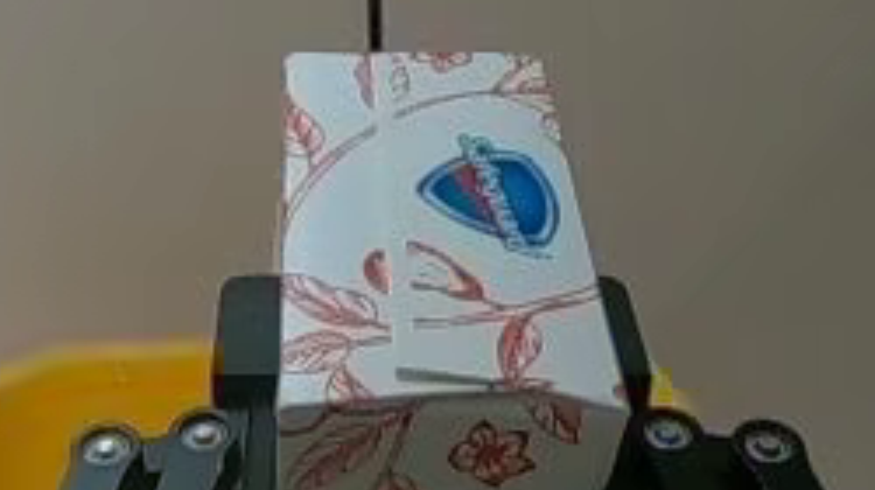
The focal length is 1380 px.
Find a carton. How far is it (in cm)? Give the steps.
Position in the image: (449, 404)
Edge pixels: (281, 334), (610, 343)
Size in the image = √((610 - 281)² + (343 - 334)²) = 329 px
Real size ≈ 3.4 cm
Depth = focal length × real size / size in the image = 1380 × 3.4 / 329 = 14.3 cm
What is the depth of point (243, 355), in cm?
15.3
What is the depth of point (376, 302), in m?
0.145
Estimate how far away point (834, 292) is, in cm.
46.0
